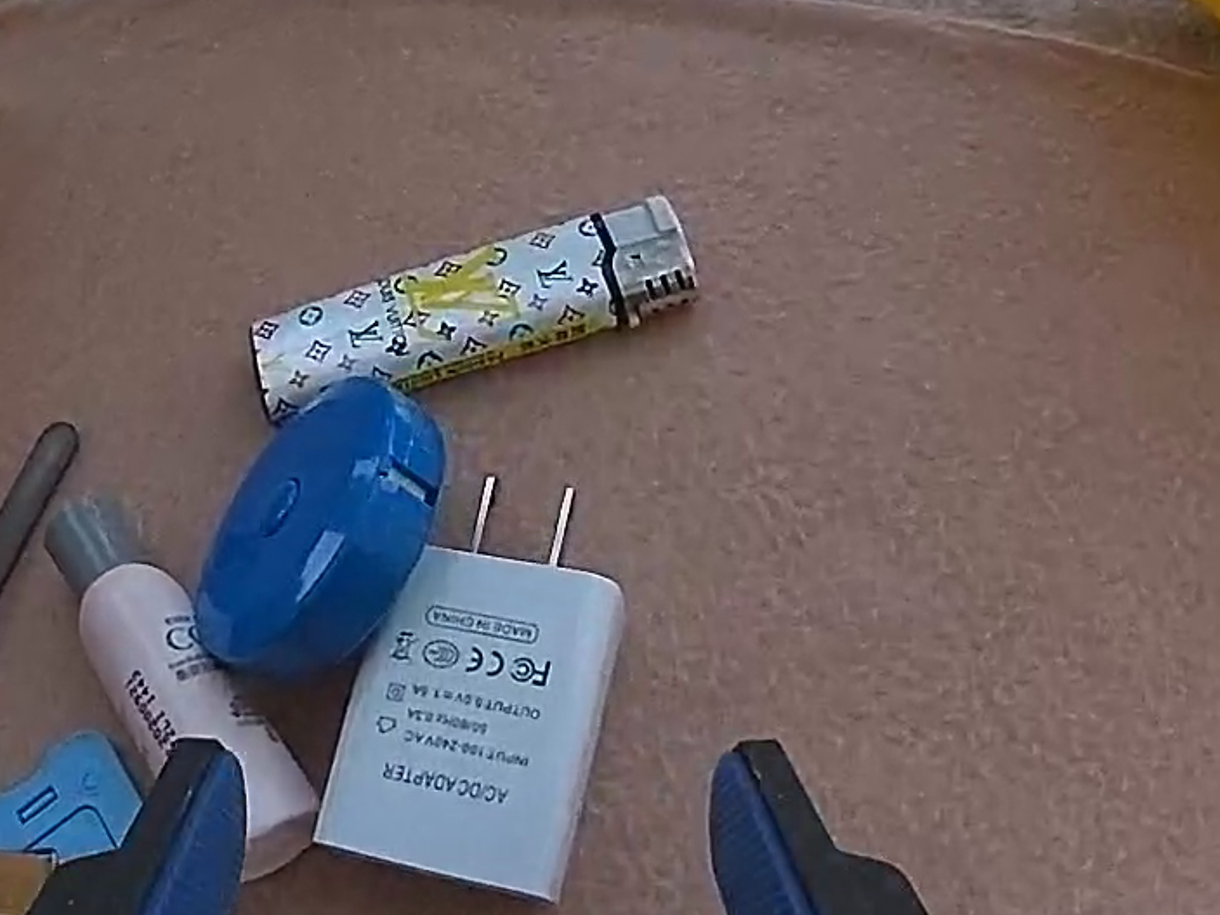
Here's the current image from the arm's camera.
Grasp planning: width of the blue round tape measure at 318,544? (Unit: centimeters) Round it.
5
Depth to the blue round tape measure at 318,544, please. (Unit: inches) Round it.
6
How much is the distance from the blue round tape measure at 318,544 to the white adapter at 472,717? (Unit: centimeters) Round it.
3
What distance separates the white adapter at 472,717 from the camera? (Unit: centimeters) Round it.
14
